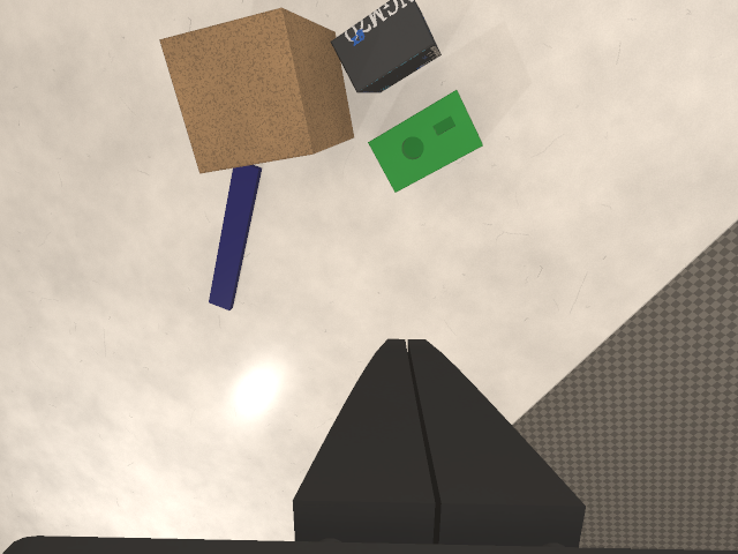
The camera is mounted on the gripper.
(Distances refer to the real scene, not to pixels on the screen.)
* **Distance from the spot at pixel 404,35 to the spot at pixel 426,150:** 3.2 inches
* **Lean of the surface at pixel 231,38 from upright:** 90°
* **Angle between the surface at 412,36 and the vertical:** 90°
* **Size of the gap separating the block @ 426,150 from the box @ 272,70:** 0.5 inches
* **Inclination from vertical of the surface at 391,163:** 90°
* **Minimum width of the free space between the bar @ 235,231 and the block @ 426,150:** 3.5 inches
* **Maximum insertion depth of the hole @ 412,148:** 0.4 inches
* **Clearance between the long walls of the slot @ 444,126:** 0.3 inches
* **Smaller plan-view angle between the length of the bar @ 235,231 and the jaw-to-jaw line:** 72°
